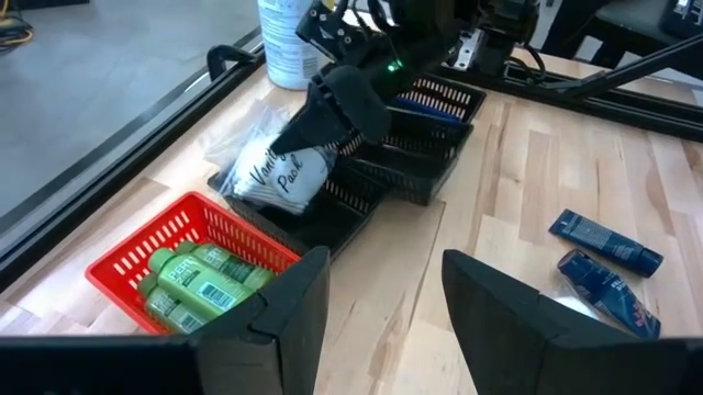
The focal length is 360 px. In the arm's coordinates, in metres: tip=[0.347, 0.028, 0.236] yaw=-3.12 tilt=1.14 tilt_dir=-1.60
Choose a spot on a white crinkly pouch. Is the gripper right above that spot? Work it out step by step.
White crinkly pouch: pixel (282, 172)
Spot straight below the gripper: below the image
Error right in the image ≈ -0.067 m
Error up in the image ≈ 0.214 m
Image right, in the arm's axes = (cos(yaw), sin(yaw)) = (cos(-3.12), sin(-3.12)) = (-1.000, -0.022)
Image up, in the arm's axes = (-sin(yaw), cos(yaw)) = (0.022, -1.000)
Move = error right × image right + error up × image up = -0.067 × (-1.000, -0.022) + 0.214 × (0.022, -1.000) = (0.072, -0.213) m
Target = tip + move = (0.347, 0.028) + (0.072, -0.213) = (0.419, -0.185) m
Distance to move = √(0.072² + (-0.213)²) = 0.225 m
Lined up (within 0.02 m)? 0.225 ≥ 0.02, so no
